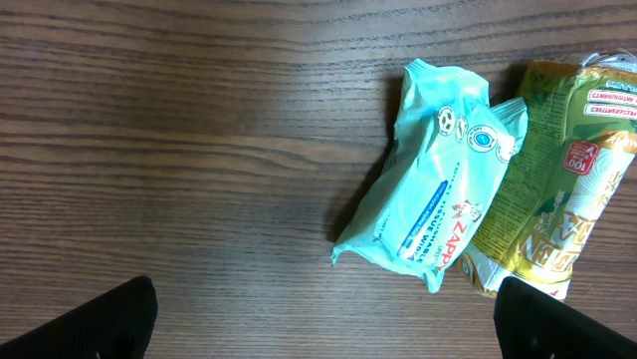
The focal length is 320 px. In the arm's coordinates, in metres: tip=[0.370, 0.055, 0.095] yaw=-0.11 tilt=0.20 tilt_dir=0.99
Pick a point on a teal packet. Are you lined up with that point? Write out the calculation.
Teal packet: pixel (459, 138)
Spot straight below the gripper: (302, 188)
Gap right in the picture ≈ 0.076 m
Gap up in the picture ≈ 0.037 m
Picture right, in the arm's axes = (cos(yaw), sin(yaw)) = (cos(-0.11), sin(-0.11)) = (0.994, -0.110)
Picture up, in the arm's axes = (-sin(yaw), cos(yaw)) = (0.110, 0.994)
Move = gap right × picture right + gap up × picture up = 0.076 × (0.994, -0.110) + 0.037 × (0.110, 0.994) = (0.080, 0.028) m
New position = tip + move = (0.370, 0.055) + (0.080, 0.028) = (0.450, 0.083) m
Distance to move = √(0.080² + 0.028²) = 0.085 m
Lined up (within 0.02 m)? 0.085 ≥ 0.02, so no
